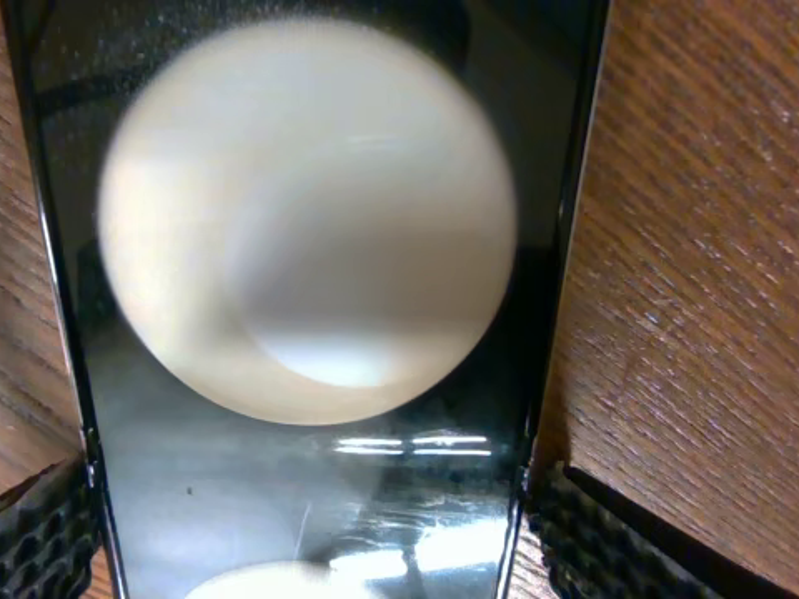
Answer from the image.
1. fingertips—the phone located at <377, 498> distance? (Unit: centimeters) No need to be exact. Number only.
1
